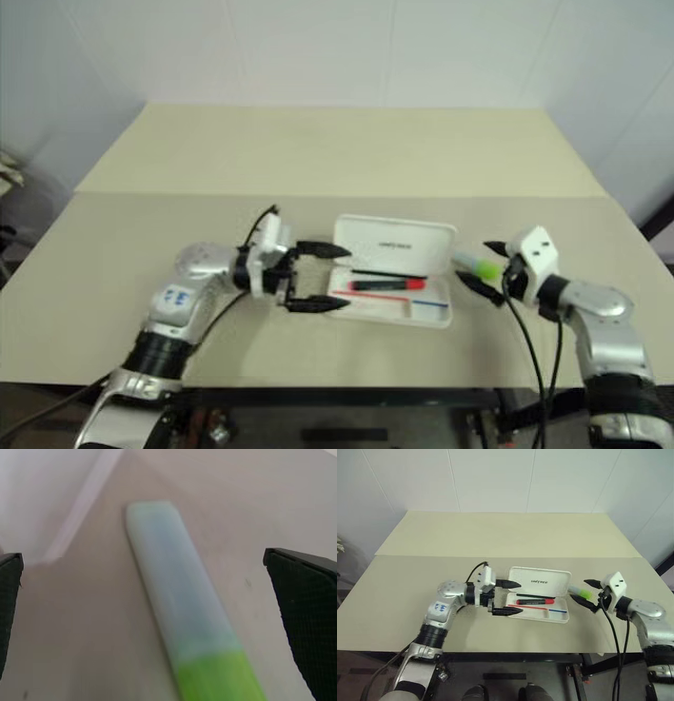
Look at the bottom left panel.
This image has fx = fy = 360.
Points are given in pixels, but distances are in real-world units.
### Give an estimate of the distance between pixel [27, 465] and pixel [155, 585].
0.068 m

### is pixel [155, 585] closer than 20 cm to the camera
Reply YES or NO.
YES

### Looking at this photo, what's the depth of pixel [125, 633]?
0.140 m

